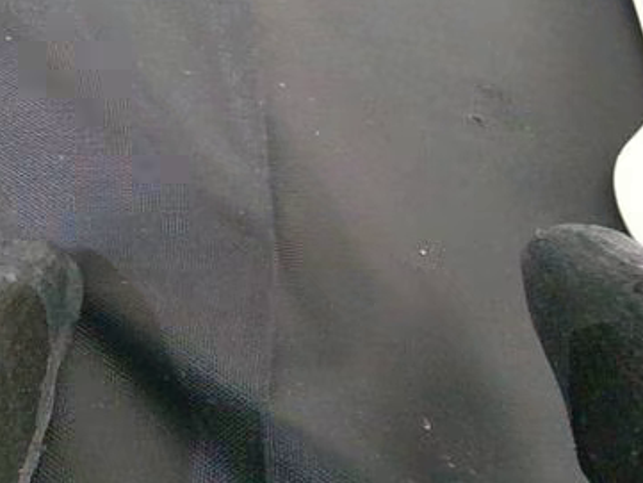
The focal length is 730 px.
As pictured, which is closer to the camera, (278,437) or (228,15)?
(278,437)

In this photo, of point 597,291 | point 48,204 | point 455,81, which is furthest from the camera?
point 455,81

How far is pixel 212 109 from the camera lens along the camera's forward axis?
0.426 ft

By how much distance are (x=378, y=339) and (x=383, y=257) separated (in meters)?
0.015

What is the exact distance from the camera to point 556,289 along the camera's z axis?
0.092 metres

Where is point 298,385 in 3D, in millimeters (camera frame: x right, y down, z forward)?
(-4, 22, 113)

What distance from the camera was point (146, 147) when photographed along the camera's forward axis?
0.395 feet

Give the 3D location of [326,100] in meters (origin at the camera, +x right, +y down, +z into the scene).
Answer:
(0.001, -0.028, 0.144)

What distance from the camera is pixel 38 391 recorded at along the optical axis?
8.4cm

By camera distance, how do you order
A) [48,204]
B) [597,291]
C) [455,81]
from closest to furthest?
[597,291] < [48,204] < [455,81]

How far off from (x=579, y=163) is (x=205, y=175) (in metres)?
0.086

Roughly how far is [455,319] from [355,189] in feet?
0.095

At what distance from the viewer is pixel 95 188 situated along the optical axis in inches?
4.56

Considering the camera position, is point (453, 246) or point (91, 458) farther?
point (453, 246)

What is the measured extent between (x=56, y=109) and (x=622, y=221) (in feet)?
0.386

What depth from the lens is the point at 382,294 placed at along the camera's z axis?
0.413 ft

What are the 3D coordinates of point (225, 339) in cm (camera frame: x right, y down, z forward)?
(-1.5, 1.5, 11.2)

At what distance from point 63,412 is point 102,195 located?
0.114 ft

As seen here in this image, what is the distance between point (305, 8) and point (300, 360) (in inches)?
3.10

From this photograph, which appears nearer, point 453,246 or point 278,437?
point 278,437

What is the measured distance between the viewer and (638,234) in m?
0.165

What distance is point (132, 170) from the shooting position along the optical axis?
119mm

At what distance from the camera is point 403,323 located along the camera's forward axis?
0.125 m
